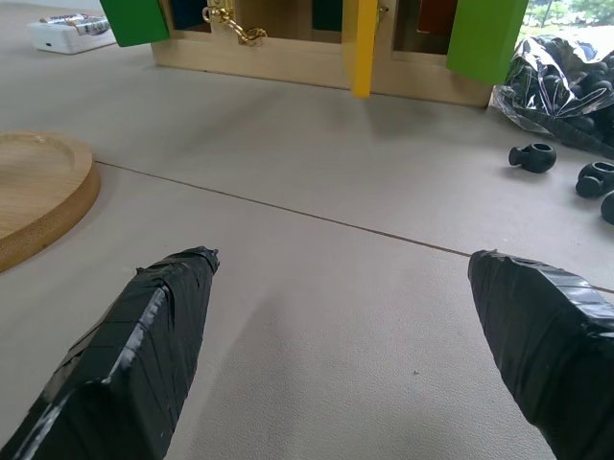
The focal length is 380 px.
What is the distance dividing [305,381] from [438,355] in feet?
0.131

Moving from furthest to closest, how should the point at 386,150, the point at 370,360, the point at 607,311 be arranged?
the point at 386,150 > the point at 370,360 > the point at 607,311

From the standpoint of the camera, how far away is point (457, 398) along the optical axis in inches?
3.78

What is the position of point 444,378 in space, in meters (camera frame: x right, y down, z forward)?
(0.039, 0.041, 0.103)

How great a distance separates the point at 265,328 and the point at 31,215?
0.392 ft

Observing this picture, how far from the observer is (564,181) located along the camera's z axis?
0.205 metres

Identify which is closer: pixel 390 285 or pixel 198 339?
pixel 198 339

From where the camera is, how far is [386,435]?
9.6 centimetres

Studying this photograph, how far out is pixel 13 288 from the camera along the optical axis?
0.142 meters

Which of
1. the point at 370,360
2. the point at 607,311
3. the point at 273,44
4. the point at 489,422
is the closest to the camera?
the point at 607,311

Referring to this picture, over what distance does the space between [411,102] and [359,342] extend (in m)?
0.243

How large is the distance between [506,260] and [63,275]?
0.153 m

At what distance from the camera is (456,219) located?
0.174m

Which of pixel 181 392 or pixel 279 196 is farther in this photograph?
pixel 279 196

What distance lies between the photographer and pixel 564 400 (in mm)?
64

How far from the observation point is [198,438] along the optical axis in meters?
0.096

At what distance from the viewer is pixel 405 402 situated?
4.01 inches

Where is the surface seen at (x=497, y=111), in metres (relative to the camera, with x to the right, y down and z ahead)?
(0.152, -0.093, 0.291)

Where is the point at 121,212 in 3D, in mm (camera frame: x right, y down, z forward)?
(-87, -9, 180)

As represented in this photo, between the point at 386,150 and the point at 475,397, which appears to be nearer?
the point at 475,397

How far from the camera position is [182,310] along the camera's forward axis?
0.079 m

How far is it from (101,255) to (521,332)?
0.495 ft

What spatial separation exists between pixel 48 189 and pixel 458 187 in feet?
0.676
